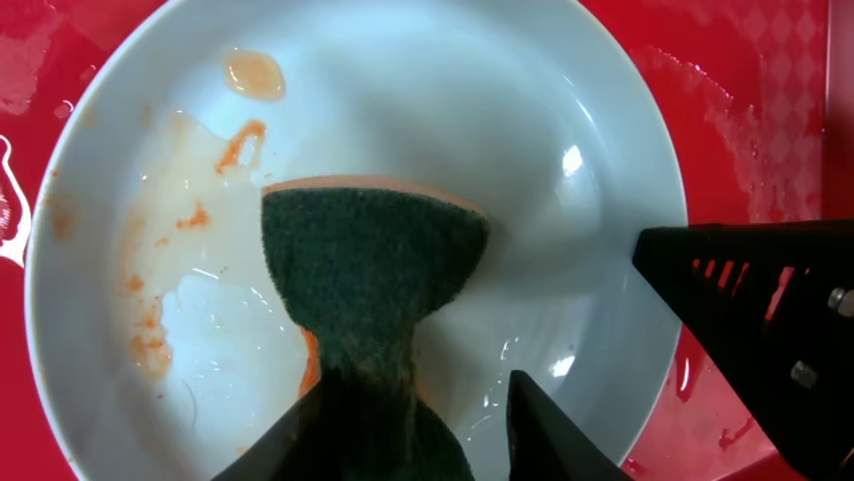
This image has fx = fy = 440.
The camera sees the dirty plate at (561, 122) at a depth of 149mm.
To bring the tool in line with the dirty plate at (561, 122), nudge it right.
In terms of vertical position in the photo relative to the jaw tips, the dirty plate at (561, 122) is further up.
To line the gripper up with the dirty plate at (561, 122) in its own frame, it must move 44mm up.
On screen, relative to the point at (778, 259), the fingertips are lower.
